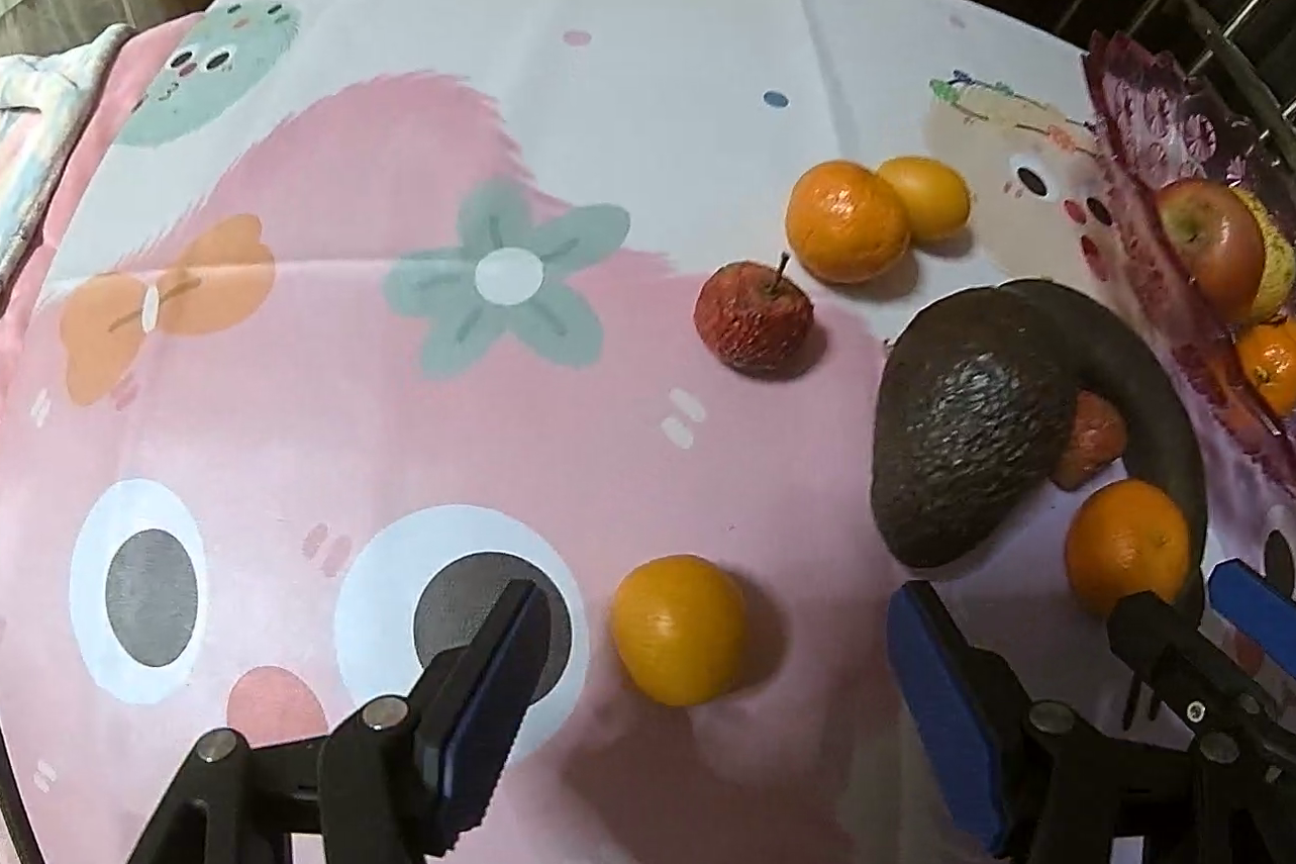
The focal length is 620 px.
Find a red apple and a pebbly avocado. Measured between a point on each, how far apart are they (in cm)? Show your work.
Red apple: pixel (751, 315), depth: about 16.2 cm
Pebbly avocado: pixel (980, 389), depth: about 14.0 cm
Offset across the image: about 5.8 cm
Depth offset = 16.2 - 14.0 = 2.2 cm
Straight-line distance = sqrt(offset across the image^2 + depth offset^2) = sqrt(5.8^2 + 2.2^2) = 6.2 cm
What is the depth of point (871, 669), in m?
0.16
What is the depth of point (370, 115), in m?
0.19
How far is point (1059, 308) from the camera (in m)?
0.19
